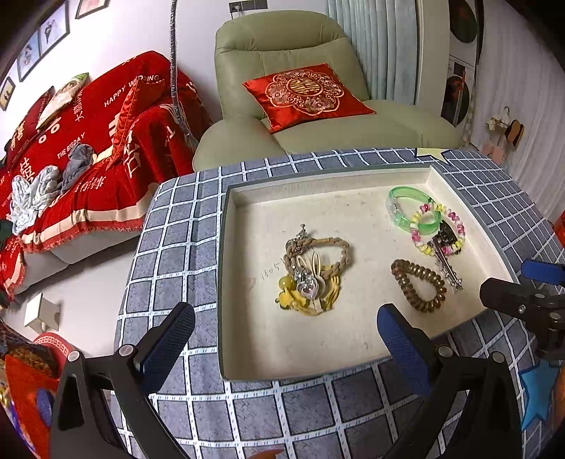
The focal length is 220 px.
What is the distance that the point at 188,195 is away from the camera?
1.007ft

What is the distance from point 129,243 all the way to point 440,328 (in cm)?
137.3

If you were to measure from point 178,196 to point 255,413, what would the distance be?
0.305 meters

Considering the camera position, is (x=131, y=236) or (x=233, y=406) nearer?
(x=233, y=406)

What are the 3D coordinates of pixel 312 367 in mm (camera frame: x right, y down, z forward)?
(21, 98, 148)

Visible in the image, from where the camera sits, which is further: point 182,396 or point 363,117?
point 363,117

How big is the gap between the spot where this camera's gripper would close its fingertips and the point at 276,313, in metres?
0.057

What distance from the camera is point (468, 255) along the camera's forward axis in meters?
0.191

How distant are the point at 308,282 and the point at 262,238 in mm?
80

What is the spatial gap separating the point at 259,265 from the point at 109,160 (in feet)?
3.456

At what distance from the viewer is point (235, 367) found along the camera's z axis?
0.146 meters

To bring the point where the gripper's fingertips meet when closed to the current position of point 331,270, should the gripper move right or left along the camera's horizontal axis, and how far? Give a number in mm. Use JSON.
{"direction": "right", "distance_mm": 41}

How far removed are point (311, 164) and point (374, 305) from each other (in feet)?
0.796

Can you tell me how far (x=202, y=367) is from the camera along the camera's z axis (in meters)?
0.154

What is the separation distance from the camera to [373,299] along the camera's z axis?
178 millimetres

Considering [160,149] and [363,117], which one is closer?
[160,149]

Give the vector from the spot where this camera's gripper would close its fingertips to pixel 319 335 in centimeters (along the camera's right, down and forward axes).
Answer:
(2.8, 4.1, 3.4)

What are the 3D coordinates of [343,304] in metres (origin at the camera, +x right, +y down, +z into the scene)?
(0.050, 0.054, 0.178)

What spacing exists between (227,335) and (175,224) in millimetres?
182

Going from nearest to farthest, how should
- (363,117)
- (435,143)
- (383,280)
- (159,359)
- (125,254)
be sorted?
(159,359) < (383,280) < (435,143) < (363,117) < (125,254)

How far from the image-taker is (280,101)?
27.18 inches

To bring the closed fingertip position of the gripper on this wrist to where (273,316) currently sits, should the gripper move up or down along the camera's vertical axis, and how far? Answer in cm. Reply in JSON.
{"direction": "down", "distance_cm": 2.9}

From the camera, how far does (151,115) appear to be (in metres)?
0.546

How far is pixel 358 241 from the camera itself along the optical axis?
219 millimetres

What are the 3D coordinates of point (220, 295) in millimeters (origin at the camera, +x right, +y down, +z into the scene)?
(-52, 43, 164)

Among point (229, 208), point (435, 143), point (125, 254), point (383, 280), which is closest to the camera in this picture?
point (383, 280)

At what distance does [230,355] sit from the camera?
0.145 meters
